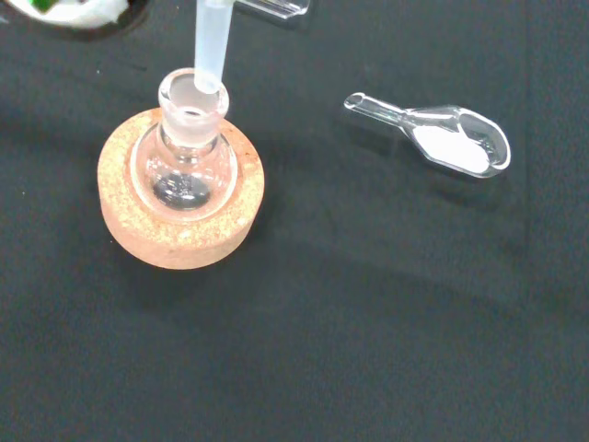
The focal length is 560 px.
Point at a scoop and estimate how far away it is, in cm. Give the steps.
Location: (455, 137)
Endpoints: (346, 99), (510, 157)
Size in the image = √((510 − 346)² + (157 − 99)²) = 174 px
True size ≈ 10.8 cm
Depth = focal length × true size / size in the image = 560 × 10.8 / 174 = 34.8 cm
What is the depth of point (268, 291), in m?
0.291
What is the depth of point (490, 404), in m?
0.296
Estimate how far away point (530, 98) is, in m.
0.400
